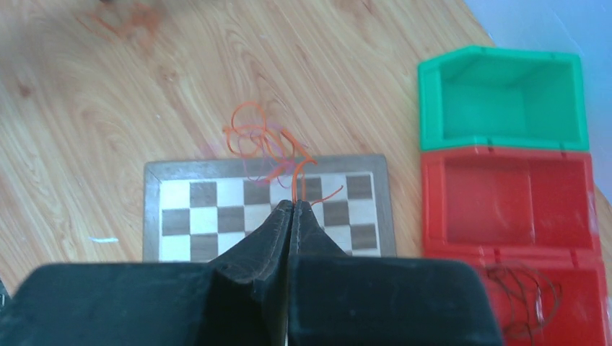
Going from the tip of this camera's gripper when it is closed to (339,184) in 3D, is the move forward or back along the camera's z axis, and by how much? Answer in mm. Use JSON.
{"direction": "forward", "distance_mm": 224}

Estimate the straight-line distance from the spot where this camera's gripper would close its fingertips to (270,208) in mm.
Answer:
215

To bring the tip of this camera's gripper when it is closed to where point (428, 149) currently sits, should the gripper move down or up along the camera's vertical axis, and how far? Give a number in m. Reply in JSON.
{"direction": "up", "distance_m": 0.044}

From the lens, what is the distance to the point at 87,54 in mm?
392

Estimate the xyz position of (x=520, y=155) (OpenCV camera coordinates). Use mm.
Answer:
(243, -18, 342)

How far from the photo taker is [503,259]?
323 millimetres

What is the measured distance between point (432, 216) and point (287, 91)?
0.790 ft

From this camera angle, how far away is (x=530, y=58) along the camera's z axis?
36.7 cm

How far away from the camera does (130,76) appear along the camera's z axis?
1.289 ft

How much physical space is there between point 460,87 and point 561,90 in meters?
0.114

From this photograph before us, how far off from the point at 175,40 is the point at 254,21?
0.108m

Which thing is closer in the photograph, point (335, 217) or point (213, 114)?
point (335, 217)

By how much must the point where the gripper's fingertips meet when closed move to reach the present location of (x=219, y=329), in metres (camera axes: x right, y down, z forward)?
(-0.006, 0.004, -0.107)

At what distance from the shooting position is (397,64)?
0.433m

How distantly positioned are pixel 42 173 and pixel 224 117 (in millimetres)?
224

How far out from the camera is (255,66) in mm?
412

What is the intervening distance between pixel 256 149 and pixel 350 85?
0.155 metres

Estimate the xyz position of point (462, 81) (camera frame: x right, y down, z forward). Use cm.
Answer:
(22.1, -12.4, 42.4)

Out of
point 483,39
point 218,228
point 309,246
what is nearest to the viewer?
point 309,246

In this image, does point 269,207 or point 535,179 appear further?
point 535,179

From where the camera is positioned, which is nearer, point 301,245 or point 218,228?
point 301,245

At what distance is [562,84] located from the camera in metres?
0.381

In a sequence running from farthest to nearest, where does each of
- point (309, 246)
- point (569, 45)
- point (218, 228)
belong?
point (569, 45), point (218, 228), point (309, 246)

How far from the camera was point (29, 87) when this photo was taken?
37.8 cm

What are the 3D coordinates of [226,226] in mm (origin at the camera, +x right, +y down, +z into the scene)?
(-87, 63, 352)

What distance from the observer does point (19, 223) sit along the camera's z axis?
0.353 meters

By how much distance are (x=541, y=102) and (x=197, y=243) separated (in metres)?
0.475
